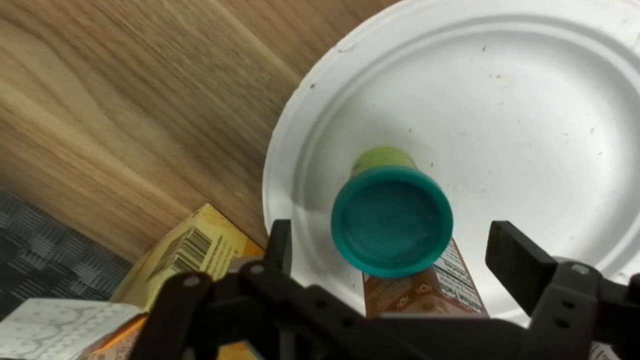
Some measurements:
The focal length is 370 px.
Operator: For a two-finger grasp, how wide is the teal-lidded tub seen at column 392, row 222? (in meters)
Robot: roughly 0.048 m
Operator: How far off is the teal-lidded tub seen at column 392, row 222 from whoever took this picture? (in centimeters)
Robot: roughly 15.1 cm
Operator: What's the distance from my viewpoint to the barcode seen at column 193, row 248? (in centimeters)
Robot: roughly 18.6 cm
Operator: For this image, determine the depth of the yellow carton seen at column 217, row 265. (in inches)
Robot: roughly 7.6 in
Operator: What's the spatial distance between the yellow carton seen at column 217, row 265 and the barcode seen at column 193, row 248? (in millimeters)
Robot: roughly 16 mm
